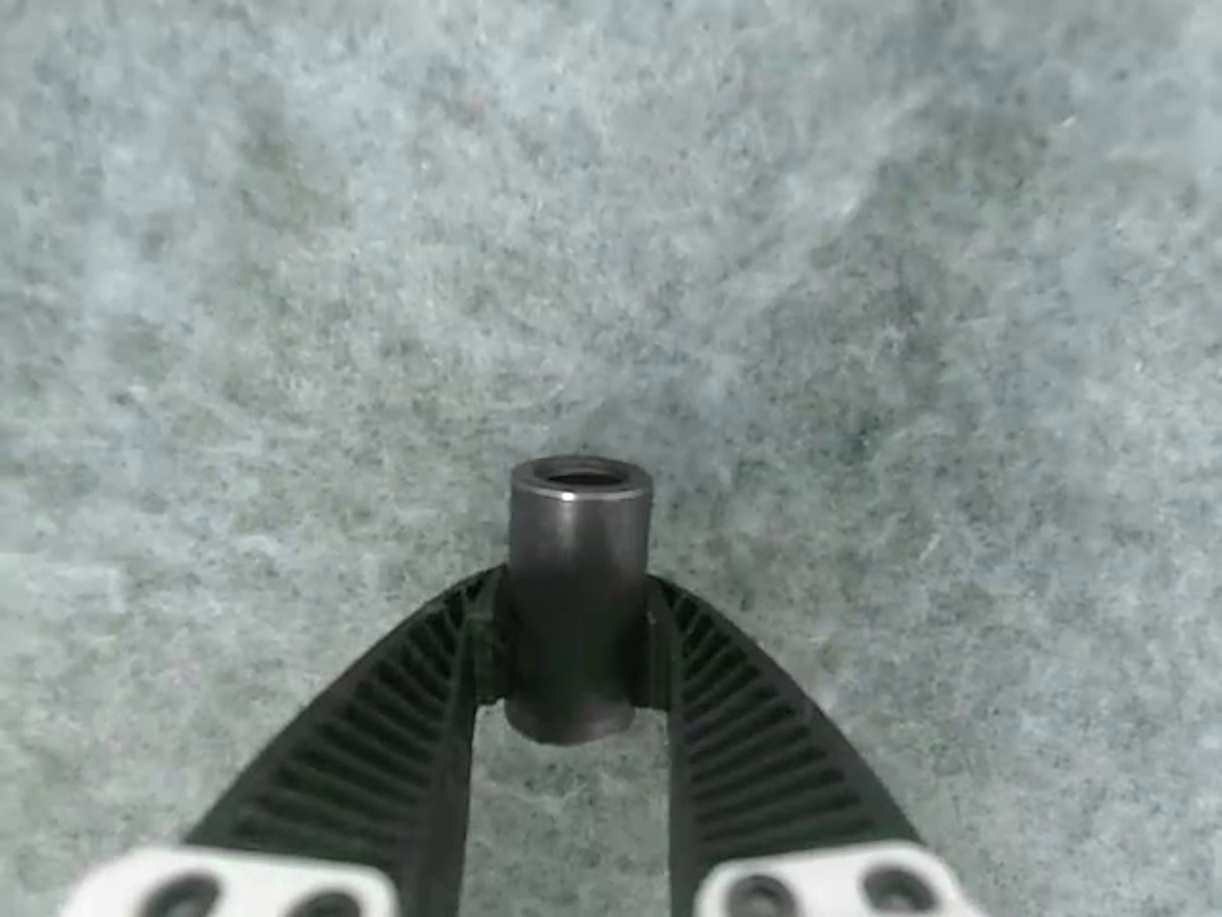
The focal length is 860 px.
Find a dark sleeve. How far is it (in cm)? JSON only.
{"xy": [577, 575], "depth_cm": 11.2}
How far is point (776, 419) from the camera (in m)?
0.14
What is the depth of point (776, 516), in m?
0.14
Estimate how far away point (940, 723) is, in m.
0.14
